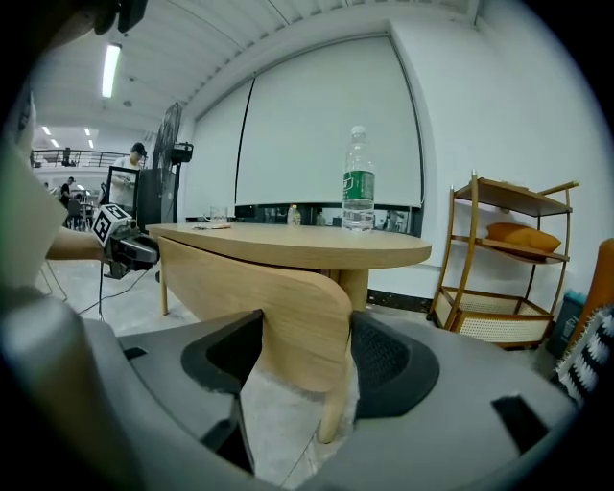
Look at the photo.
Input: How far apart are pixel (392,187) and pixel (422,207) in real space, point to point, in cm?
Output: 23.8 centimeters
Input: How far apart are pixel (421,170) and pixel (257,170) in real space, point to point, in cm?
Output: 141.4 centimeters
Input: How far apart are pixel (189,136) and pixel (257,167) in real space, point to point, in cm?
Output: 243.0 centimeters
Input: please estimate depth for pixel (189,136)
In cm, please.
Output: 205.2 centimeters
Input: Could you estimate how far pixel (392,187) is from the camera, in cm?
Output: 85.7 centimeters
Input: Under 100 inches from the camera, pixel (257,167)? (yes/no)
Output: yes
